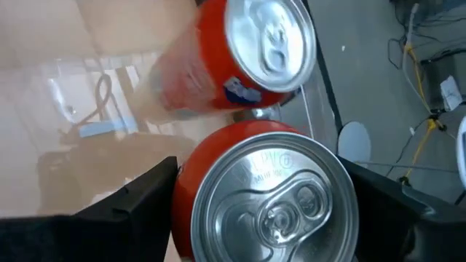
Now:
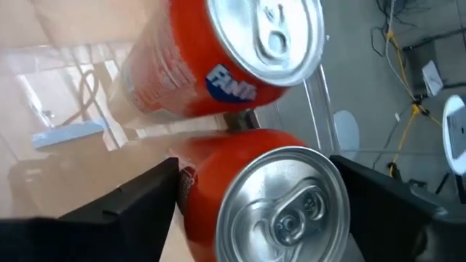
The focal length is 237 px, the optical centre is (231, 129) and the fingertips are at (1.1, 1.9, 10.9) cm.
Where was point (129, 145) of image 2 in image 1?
[141, 141]
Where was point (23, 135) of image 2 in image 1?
[48, 128]
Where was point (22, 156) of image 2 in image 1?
[49, 147]
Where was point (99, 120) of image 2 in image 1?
[116, 116]
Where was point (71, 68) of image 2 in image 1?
[95, 73]
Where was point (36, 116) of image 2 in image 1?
[59, 111]
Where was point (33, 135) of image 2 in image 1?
[57, 128]
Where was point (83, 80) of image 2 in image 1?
[99, 83]
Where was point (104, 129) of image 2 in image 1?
[120, 126]
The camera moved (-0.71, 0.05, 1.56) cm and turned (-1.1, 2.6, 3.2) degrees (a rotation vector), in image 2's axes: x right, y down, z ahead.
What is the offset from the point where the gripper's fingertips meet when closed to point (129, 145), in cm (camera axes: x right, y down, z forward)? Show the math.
Same point in image 1: (141, 141)
Lens distortion: small
With the camera's turn undone = (141, 141) rotated by (1.1, -2.6, -3.2) degrees = (129, 142)
Parallax in y = 142 - 145 = -3 px, too small to triangulate
Depth by eye ~ 17.5 cm
Right of the camera = (x - centre x) * depth / focal length = (129 - 231) * 17.5 / 237 = -7.5 cm
Down from the camera = (y - centre y) * depth / focal length = (145 - 129) * 17.5 / 237 = 1.2 cm
Offset = (right, down, depth) - fingertips = (-7.5, 1.2, 17.5) - (1.1, 1.9, 10.9) = (-8.6, -0.7, 6.6) cm
If I closed now, would that point be between the fingertips? no
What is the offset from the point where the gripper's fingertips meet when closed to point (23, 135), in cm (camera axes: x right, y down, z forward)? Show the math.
Same point in image 1: (48, 128)
Lens distortion: small
With the camera's turn undone = (48, 128) rotated by (1.1, -2.6, -3.2) degrees = (30, 134)
Parallax in x = 30 - 23 = 7 px, too small to triangulate
Depth by eye ~ 14.3 cm
Right of the camera ~ -12.7 cm
Down from the camera ~ 0.4 cm
Offset = (right, down, depth) - fingertips = (-12.7, 0.4, 14.3) - (1.1, 1.9, 10.9) = (-13.8, -1.5, 3.4) cm
If I closed now, would that point be between the fingertips? no
